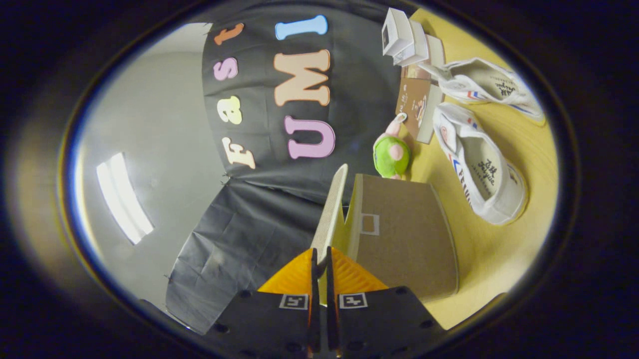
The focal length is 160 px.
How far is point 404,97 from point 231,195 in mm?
1468

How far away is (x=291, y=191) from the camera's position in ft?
4.241

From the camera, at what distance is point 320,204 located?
120.4 centimetres

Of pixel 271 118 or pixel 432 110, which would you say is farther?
pixel 271 118

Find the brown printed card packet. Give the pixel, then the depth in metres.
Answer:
(414, 102), 0.334 metres

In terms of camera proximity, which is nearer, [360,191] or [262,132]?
[360,191]

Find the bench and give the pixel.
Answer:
[499,260]

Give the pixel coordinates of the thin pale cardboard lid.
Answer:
[332,209]

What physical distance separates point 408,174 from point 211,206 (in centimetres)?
147.6

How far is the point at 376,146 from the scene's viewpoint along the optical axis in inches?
18.35

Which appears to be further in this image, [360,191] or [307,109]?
[307,109]

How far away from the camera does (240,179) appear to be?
144.1 centimetres

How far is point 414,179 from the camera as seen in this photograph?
41.4 centimetres

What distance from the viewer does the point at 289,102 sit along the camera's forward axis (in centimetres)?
80.5

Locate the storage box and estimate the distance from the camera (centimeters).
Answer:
(404,239), 18.6 centimeters

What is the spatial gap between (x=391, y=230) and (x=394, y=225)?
0.041 feet

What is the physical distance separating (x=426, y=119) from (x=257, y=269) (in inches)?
45.16

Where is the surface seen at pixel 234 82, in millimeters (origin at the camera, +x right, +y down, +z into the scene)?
(-582, -774, 735)

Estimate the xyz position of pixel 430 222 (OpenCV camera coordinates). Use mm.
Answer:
(164, 64, 208)

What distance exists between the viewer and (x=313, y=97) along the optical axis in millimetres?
754
